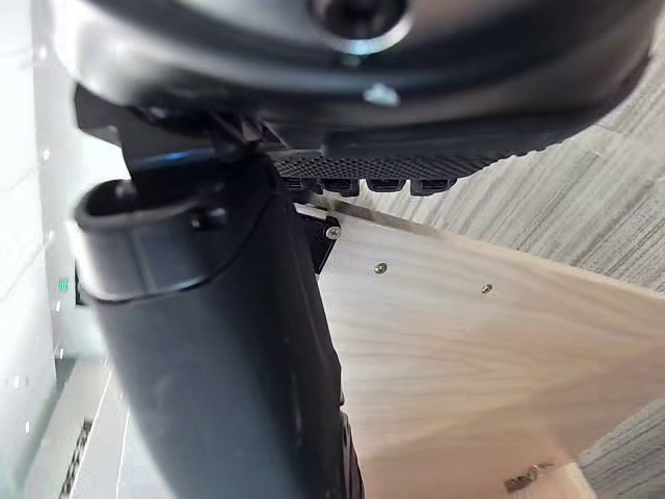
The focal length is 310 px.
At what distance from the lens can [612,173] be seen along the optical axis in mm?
710

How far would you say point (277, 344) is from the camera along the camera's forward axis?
60mm

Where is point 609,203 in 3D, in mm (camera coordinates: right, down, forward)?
(612, -118, 711)

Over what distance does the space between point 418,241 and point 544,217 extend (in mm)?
835

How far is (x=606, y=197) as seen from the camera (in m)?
0.716

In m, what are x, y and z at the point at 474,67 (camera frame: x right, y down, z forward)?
(0.018, -0.026, 0.043)

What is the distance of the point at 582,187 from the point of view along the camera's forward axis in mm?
759

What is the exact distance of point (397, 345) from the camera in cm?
22.2

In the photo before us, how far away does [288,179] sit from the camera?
9.4 centimetres

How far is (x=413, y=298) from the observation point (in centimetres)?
19.3

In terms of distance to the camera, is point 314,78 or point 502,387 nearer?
point 314,78

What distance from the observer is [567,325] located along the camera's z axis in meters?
0.253

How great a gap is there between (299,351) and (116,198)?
0.143 feet

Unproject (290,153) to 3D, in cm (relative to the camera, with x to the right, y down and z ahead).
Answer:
(-1.0, -2.1, 6.6)

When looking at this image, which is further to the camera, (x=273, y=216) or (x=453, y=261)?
(x=453, y=261)

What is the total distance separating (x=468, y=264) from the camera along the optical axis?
0.185 metres

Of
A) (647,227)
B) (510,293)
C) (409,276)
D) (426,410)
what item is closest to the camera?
(409,276)

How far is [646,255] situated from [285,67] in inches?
34.64

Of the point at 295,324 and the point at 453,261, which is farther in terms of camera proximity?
the point at 453,261

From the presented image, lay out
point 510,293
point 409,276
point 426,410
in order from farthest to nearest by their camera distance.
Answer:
point 426,410
point 510,293
point 409,276

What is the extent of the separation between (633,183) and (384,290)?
0.805 metres

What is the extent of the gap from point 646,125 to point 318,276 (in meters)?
0.885

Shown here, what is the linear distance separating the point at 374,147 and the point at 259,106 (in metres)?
0.022
